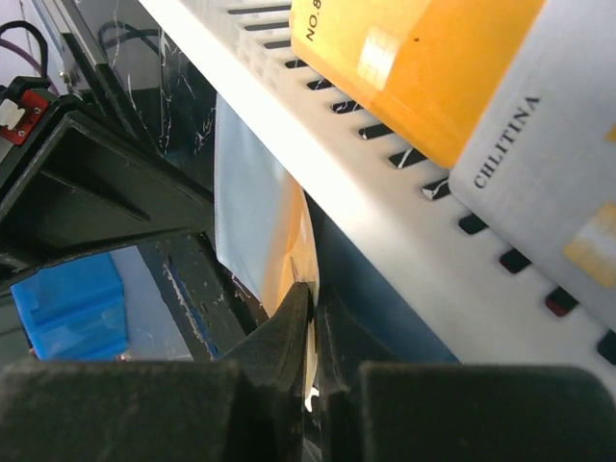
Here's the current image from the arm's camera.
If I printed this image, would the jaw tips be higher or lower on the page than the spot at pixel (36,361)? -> Higher
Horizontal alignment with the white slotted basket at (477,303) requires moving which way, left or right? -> Right
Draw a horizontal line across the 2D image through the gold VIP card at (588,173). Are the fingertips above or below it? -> Below
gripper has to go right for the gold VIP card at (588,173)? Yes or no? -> Yes
